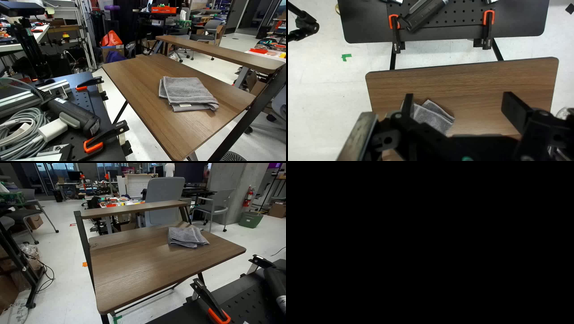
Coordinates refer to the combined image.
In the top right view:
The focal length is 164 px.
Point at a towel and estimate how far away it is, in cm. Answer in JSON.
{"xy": [431, 117], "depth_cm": 58.5}
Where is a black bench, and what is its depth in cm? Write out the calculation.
Pixel: (370, 28)
Opposite edges: (342, 26), (544, 26)
Size in pixels = 544 - 342 = 202 px
Real size ≈ 61.1 cm
Distance from the camera = focal length * real size / size in pixels = 164 * 61.1 / 202 = 49.6 cm
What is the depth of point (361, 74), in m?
1.253
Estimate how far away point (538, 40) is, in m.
1.141
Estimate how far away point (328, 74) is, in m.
1.248
